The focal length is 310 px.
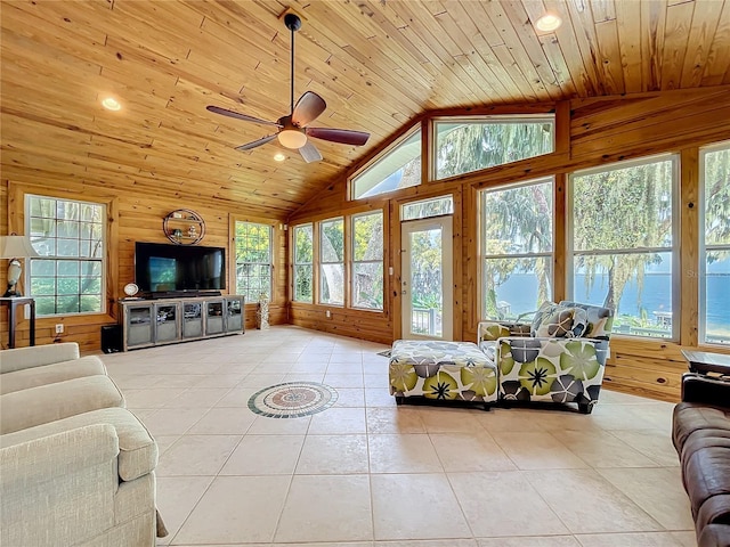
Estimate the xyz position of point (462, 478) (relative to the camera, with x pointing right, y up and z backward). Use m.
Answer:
(0.55, -1.16, -1.78)

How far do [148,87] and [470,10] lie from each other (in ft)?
10.8

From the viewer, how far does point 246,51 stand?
3086mm

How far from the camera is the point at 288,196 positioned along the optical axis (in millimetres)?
6301

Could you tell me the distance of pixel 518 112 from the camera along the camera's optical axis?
152 inches

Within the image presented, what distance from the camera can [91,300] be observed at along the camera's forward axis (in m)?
4.79

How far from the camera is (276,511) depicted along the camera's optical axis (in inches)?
60.5

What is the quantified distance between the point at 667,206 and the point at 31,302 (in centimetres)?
700

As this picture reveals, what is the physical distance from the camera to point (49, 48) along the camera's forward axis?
2863 mm

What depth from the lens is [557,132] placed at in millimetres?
3576

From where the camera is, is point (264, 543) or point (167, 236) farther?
point (167, 236)

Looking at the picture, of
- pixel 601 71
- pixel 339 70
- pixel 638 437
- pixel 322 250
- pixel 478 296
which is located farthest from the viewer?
pixel 322 250

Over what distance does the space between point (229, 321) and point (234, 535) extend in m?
4.72

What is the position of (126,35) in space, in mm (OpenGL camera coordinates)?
(-2139, 2129, -2812)

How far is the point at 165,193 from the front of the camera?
530 centimetres

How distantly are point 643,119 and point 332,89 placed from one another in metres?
3.22

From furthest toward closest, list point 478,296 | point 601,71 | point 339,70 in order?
point 478,296 > point 339,70 > point 601,71

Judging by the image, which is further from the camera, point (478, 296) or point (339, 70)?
point (478, 296)

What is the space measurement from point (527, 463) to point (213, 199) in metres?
6.00

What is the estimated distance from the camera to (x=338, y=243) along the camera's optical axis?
614 cm

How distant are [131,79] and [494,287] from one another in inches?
187

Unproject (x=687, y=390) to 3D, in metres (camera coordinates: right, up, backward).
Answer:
(1.82, -0.66, -1.77)

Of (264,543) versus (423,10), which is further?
(423,10)
